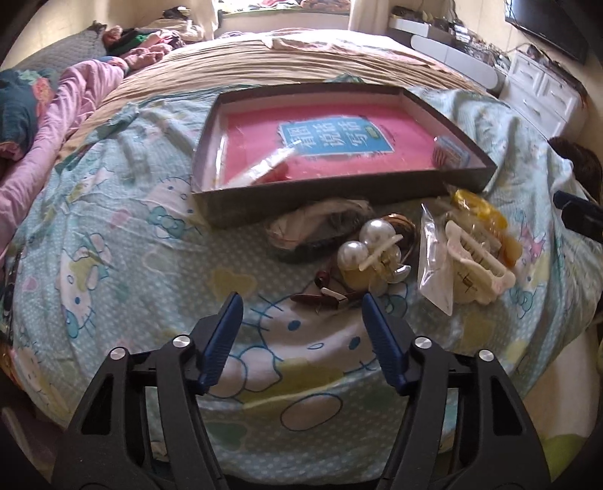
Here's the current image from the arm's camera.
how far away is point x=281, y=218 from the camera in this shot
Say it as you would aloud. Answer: Sixteen centimetres.
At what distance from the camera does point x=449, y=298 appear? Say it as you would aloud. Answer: Thirteen centimetres.
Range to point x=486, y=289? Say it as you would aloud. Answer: Twelve centimetres.
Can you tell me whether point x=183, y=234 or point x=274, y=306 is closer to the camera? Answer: Point x=274, y=306.
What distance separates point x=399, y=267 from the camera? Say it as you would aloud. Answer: Thirteen centimetres.
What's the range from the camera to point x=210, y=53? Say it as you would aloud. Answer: Seventy-two centimetres.
